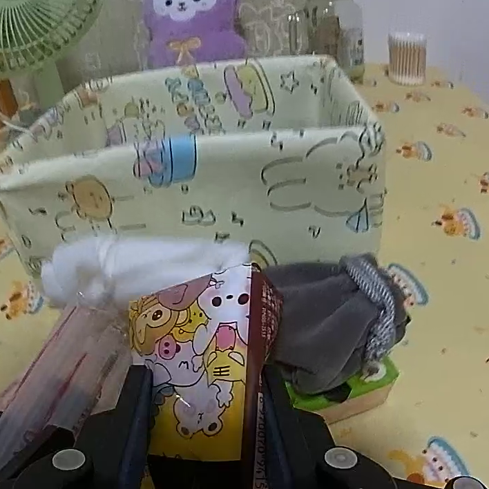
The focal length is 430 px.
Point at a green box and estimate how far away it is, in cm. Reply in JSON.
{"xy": [358, 385], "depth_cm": 16.2}
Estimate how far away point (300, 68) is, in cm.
27.9
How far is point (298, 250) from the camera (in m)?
0.203
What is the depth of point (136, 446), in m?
0.088
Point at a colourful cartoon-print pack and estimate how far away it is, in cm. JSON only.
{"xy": [199, 350], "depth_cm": 11.2}
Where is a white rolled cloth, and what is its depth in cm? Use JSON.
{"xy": [137, 260], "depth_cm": 14.2}
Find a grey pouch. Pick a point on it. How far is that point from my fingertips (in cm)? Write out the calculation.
Where the fingertips would meet: at (206, 387), depth ≈ 12.9 cm
Grey pouch: at (334, 319), depth ≈ 15.2 cm
Ahead = object depth − fingertip depth = 15.2 − 12.9 = 2.3 cm
Right of the fingertips ≈ 4.7 cm
Down from the fingertips ≈ -1.8 cm
Distance = √(ahead² + right² + down²) = √(2.3² + 4.7² + (-1.8)²) = 5.5 cm
